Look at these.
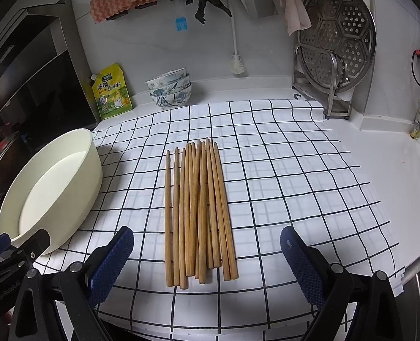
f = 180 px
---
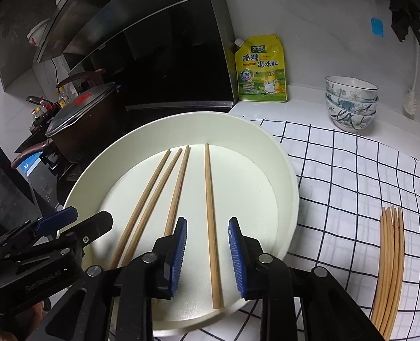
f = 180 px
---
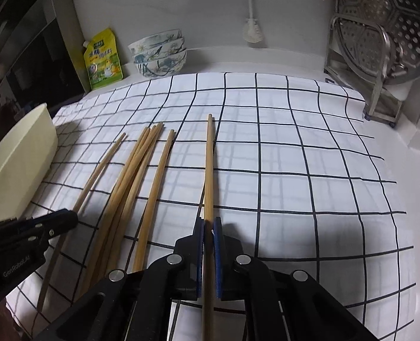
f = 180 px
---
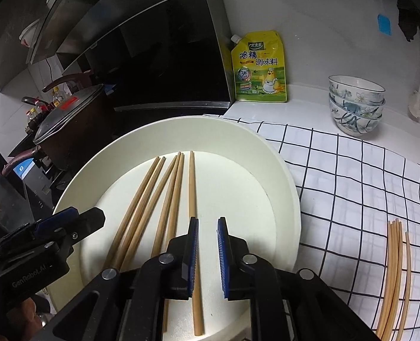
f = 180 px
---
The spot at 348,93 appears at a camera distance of 21.0cm.
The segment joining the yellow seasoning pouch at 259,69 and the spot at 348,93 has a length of 21.9cm.
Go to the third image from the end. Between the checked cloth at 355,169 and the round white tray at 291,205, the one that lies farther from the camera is the checked cloth.
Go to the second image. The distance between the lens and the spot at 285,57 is 35.4cm.
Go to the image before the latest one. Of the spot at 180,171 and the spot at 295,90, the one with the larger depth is the spot at 295,90.
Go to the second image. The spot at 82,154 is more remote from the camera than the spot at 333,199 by 9.0cm.
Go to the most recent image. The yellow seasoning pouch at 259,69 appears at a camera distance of 36.6cm.
